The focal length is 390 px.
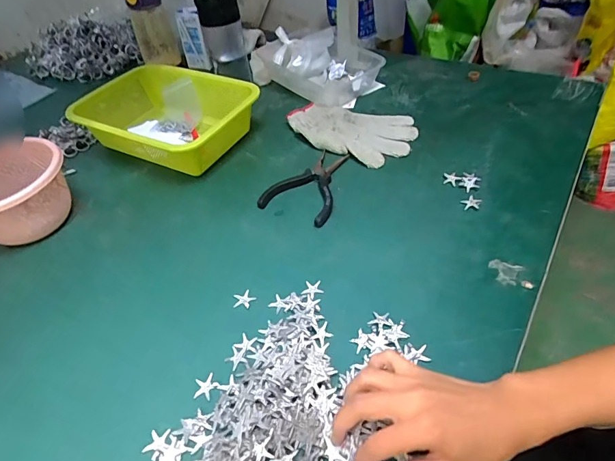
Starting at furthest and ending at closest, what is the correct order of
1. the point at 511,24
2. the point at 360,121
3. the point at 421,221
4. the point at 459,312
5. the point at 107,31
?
the point at 511,24 > the point at 107,31 > the point at 360,121 > the point at 421,221 > the point at 459,312

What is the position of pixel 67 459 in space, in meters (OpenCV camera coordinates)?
(-0.208, 0.199, 0.336)

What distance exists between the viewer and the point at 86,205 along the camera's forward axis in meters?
0.556

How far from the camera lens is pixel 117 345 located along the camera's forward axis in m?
0.406

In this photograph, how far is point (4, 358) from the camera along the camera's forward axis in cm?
39.9

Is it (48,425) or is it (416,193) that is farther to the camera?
(416,193)

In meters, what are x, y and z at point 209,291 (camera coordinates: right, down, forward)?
(-0.111, 0.068, 0.438)

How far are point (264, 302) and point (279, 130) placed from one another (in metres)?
0.351

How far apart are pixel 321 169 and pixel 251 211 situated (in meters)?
0.117

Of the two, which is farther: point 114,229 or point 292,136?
point 292,136

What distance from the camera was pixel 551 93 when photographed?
0.642 metres

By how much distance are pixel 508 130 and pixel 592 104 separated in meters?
0.150

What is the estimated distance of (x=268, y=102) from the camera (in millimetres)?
735

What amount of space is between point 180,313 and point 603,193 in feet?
5.470

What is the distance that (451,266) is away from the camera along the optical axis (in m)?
0.433

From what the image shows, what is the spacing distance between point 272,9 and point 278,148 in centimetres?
234.7

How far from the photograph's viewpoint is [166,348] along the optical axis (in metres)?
0.397

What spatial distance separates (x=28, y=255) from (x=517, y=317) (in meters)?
0.577

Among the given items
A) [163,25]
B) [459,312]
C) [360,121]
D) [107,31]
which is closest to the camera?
[459,312]

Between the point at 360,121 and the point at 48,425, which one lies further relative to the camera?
the point at 360,121

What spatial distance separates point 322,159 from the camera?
587 mm

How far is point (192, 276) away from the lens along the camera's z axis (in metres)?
0.455

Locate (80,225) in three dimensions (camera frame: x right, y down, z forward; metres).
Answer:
(-0.312, -0.007, 0.535)
